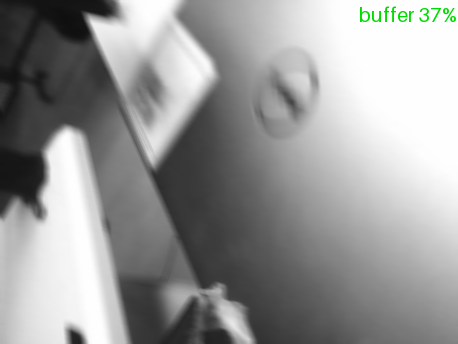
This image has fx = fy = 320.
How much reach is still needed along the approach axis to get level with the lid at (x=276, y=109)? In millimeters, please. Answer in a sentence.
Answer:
The gripper's remaining advance to be level with the lid at (x=276, y=109) is 118 mm.
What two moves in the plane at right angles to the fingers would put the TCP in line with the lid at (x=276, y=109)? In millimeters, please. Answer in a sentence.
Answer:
The gripper is lined up with the lid at (x=276, y=109) once it moves 32 mm to the right and 14 mm up.
